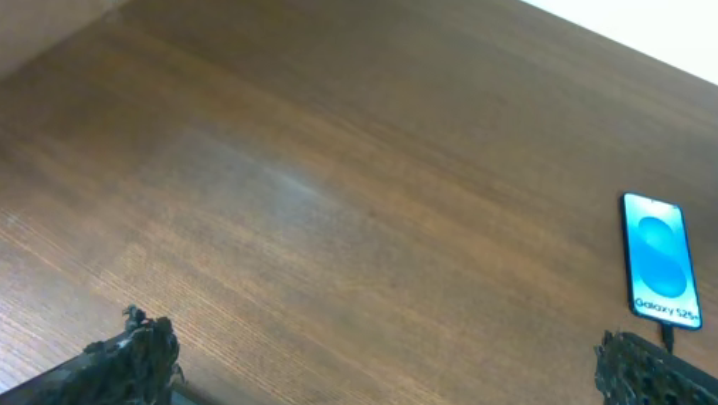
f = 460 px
camera-to-spot at pixel (697,73) distance - 28 inches
the spot at pixel (566,43) camera distance - 28 inches
the spot at pixel (434,14) depth - 28 inches
